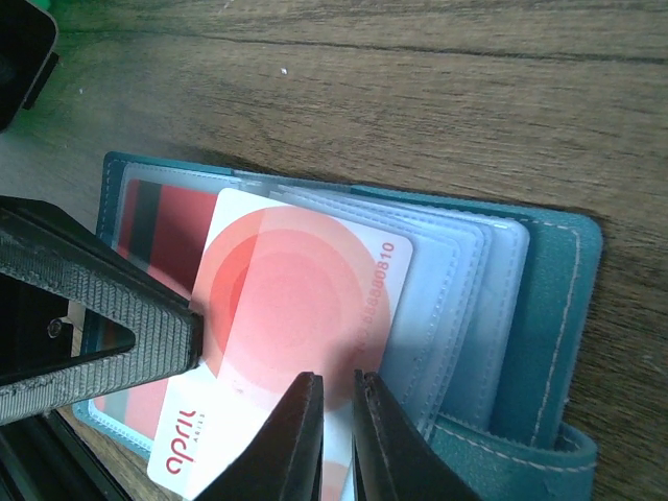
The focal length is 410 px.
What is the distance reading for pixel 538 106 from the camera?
0.089 m

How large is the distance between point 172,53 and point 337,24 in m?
0.081

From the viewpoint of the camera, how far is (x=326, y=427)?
0.322 feet

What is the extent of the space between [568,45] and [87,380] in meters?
0.139

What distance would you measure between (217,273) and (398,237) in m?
0.051

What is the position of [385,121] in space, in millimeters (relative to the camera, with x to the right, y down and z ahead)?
(14, -35, 109)

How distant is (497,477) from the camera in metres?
0.071

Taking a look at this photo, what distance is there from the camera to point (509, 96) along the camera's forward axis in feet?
0.302

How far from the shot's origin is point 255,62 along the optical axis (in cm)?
13.8

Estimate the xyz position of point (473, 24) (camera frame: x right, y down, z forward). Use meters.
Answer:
(0.034, -0.055, 0.098)

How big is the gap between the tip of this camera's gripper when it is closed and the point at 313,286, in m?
0.027

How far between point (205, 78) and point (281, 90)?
4.0cm

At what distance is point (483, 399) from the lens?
8.1 cm

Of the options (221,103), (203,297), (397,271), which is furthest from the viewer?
(221,103)

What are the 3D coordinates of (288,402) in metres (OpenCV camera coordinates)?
(-0.008, 0.029, 0.077)

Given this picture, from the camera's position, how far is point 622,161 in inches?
3.14

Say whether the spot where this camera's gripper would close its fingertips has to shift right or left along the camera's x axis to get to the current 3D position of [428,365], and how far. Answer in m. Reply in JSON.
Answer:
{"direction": "right", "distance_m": 0.019}

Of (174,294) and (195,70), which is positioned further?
(195,70)

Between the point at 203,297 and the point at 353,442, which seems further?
the point at 203,297

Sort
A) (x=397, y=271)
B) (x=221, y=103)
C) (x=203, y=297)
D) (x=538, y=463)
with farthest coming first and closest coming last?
(x=221, y=103)
(x=203, y=297)
(x=397, y=271)
(x=538, y=463)

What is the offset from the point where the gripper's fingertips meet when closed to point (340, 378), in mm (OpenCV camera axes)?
(1, -4, 2)

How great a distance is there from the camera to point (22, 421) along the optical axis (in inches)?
8.77

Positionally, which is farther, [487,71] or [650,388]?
[487,71]

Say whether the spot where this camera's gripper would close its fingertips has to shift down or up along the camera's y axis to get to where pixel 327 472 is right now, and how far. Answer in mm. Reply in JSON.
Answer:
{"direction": "down", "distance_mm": 19}

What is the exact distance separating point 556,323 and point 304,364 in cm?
5.7

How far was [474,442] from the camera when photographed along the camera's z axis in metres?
0.074

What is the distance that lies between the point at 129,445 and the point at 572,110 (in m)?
0.164
